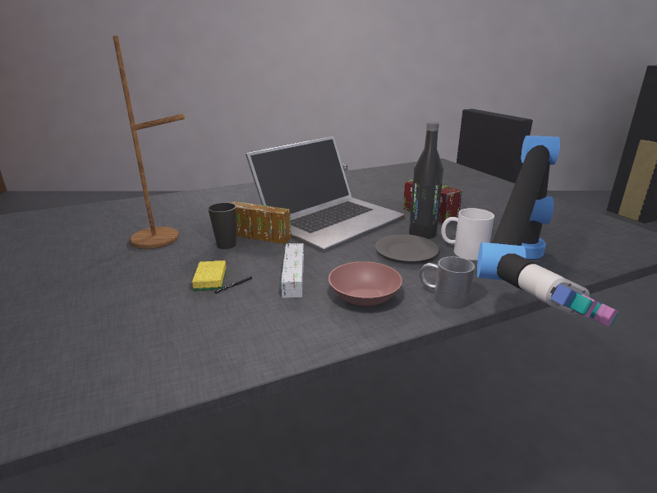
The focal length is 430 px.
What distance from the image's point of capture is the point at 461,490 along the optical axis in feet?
4.14

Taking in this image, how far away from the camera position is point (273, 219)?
112.9 centimetres

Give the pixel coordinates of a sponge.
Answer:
(209, 275)

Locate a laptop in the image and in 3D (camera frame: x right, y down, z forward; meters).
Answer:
(315, 194), at (-0.040, -0.164, 1.361)

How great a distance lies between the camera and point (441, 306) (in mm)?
871

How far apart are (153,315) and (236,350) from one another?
0.698 ft

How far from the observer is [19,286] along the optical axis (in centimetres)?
95.7

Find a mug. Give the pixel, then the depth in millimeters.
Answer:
[470,232], 1031 millimeters

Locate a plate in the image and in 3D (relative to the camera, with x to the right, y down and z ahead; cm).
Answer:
(406,247), at (20.2, 0.3, 111.4)

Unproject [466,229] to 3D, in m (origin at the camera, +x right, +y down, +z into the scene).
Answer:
(0.331, -0.040, 1.034)

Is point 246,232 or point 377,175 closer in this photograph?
point 246,232

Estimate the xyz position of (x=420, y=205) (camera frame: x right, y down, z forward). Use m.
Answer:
(0.241, -0.109, 1.136)

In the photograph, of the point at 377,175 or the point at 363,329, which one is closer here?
the point at 363,329

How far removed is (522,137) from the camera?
2.09 meters

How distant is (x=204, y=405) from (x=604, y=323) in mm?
585

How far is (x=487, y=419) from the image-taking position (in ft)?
4.92

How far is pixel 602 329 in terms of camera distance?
196.7cm

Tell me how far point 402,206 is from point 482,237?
16.14 inches

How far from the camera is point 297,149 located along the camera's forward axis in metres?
1.33

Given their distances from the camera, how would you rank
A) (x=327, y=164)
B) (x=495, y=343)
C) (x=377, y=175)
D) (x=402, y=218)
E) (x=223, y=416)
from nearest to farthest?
1. (x=402, y=218)
2. (x=327, y=164)
3. (x=223, y=416)
4. (x=377, y=175)
5. (x=495, y=343)

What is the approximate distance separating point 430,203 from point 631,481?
1.04m
